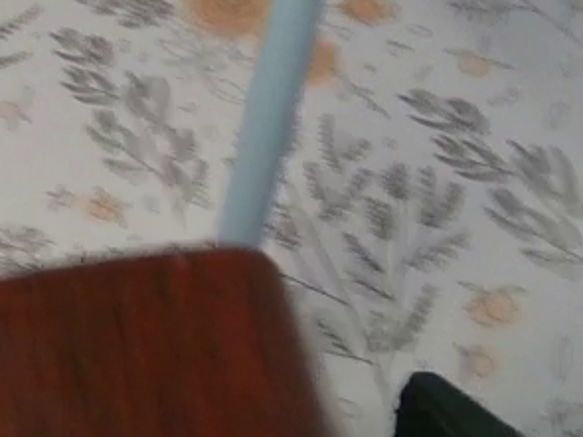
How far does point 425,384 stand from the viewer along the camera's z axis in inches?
3.76

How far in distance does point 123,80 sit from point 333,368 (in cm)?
13.9

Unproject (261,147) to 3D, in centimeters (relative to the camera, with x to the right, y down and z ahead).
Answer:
(-0.8, -1.8, 21.5)

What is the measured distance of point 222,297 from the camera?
0.218ft

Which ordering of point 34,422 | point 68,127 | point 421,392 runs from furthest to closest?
point 68,127, point 421,392, point 34,422

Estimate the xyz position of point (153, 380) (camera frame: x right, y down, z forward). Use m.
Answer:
(-0.010, 0.012, 0.062)

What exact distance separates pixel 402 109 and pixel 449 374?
0.329 ft

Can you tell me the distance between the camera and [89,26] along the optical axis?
1.128ft

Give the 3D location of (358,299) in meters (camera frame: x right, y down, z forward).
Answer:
(0.019, 0.025, 0.281)

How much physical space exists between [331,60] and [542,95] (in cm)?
7.6

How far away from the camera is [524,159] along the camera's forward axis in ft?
1.021

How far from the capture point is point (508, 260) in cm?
29.0

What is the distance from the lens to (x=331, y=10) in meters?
0.348

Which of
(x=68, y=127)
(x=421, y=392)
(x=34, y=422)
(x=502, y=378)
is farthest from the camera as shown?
(x=68, y=127)

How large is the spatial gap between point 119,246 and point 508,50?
16.5cm

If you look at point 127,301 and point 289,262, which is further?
point 289,262

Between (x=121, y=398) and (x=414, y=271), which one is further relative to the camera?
(x=414, y=271)

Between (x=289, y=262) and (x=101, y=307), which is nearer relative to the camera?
(x=101, y=307)

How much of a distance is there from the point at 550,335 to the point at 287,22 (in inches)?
5.18

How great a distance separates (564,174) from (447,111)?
44 mm

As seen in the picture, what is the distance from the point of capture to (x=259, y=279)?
0.069 m

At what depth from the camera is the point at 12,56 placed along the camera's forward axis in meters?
0.335

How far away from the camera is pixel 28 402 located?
0.059m
